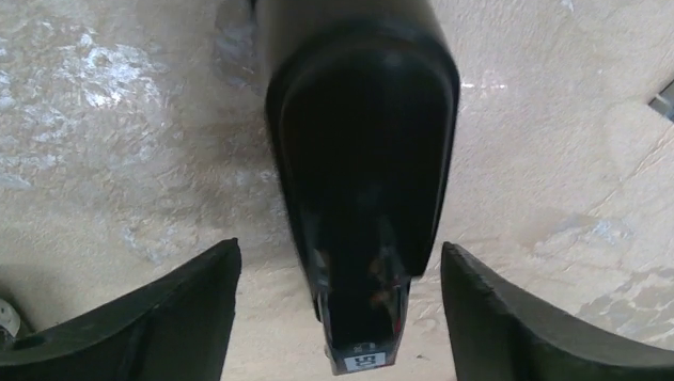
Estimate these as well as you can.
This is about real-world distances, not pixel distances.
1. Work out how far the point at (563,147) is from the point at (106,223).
About 15.7 cm.
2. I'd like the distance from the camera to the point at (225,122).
Close to 13.6 cm.
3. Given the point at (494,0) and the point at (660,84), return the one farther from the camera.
The point at (660,84), it's more distant.
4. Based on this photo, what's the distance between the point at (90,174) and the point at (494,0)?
Around 12.8 cm.
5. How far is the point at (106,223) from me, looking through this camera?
The depth is 15.3 cm.
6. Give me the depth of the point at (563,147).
Close to 15.8 cm.
